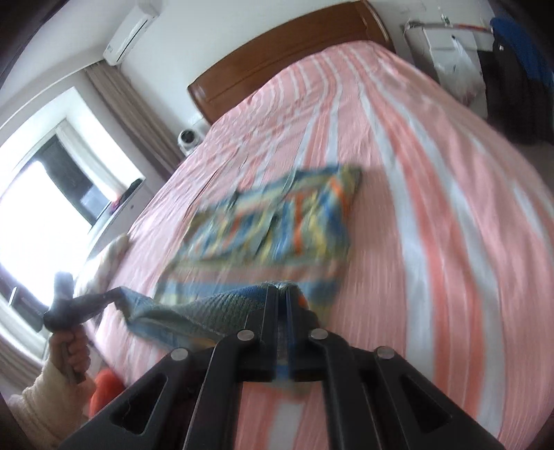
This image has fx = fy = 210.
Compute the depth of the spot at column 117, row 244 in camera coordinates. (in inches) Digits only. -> 28.5
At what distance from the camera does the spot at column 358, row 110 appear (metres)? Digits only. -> 0.498
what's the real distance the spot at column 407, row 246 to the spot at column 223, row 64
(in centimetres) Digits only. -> 194.2
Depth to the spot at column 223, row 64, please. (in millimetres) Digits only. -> 1313
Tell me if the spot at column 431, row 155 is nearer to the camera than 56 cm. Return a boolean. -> true
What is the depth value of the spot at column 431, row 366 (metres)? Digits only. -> 0.122
